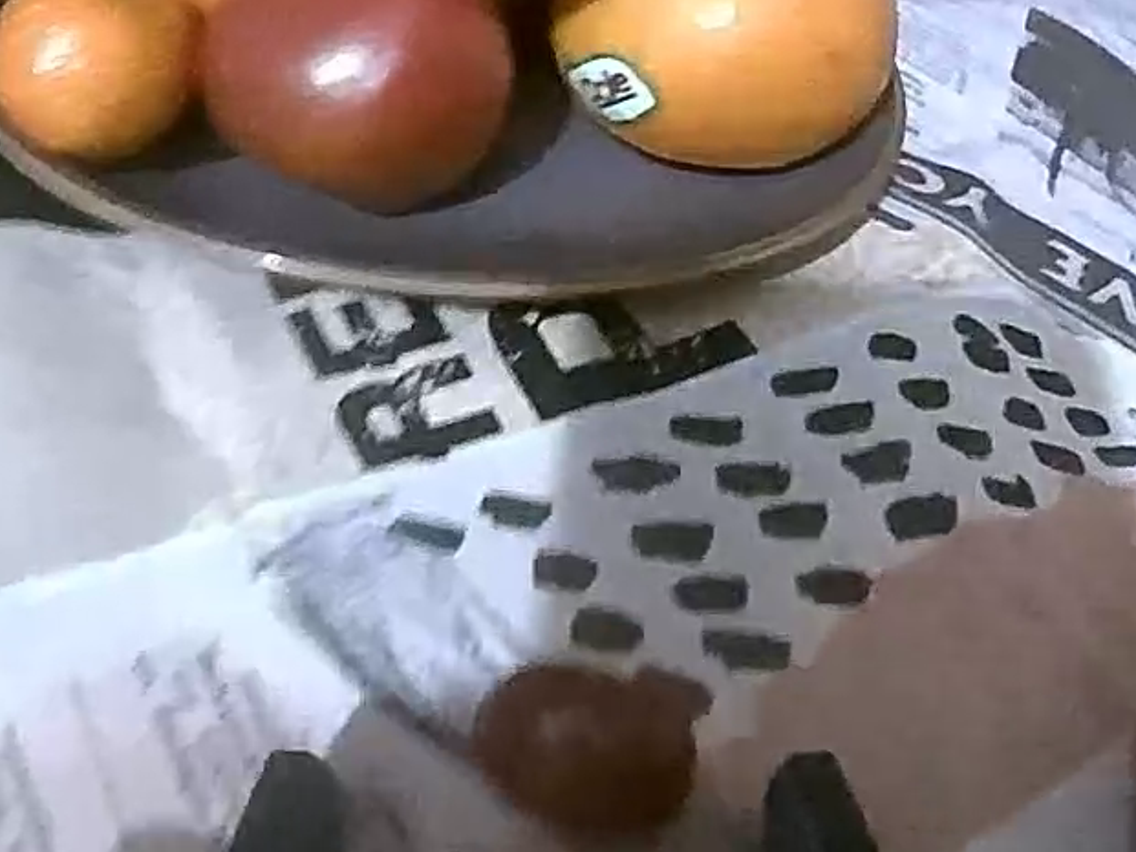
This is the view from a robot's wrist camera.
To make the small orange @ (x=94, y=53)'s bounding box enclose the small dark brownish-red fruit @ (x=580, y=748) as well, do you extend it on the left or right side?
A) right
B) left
A) right
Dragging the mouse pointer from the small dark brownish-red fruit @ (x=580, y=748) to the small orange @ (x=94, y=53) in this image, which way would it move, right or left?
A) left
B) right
A) left
